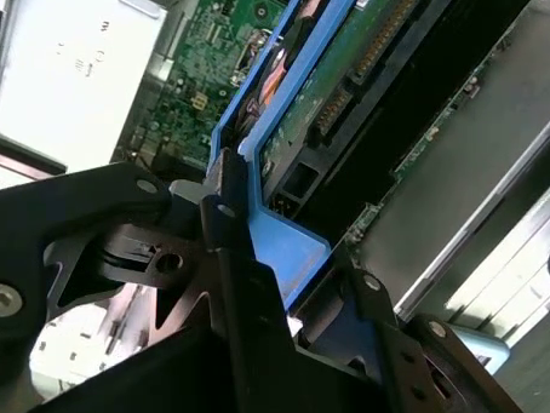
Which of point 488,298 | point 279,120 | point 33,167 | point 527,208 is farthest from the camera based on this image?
point 488,298

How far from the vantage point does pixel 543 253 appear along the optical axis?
55.7 cm

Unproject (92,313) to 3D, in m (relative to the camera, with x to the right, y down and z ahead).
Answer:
(-0.213, 0.124, 0.538)

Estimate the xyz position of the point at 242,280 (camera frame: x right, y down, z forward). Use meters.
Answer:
(-0.006, 0.014, 0.089)

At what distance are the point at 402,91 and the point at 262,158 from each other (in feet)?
0.17

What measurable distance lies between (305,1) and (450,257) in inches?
8.41

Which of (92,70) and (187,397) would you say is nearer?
(187,397)

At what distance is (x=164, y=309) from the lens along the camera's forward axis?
105 millimetres

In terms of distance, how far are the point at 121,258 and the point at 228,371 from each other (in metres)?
0.04

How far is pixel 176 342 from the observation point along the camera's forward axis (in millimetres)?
77

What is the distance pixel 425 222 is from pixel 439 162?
66 millimetres

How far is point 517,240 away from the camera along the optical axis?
546mm

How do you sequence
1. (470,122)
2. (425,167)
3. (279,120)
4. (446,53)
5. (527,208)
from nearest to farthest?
(446,53) → (279,120) → (527,208) → (470,122) → (425,167)

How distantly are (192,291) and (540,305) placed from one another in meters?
0.61

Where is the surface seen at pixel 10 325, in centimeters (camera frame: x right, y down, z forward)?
(-3.6, 1.6, 6.1)

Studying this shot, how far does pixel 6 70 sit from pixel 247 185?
21.3 cm

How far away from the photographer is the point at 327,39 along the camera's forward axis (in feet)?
0.48

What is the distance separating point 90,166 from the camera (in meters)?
0.31

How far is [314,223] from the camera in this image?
14.6cm

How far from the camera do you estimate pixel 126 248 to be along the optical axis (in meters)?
0.10

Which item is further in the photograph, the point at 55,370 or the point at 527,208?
the point at 55,370

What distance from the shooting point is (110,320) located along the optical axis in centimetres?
54.9

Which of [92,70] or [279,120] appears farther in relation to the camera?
[92,70]
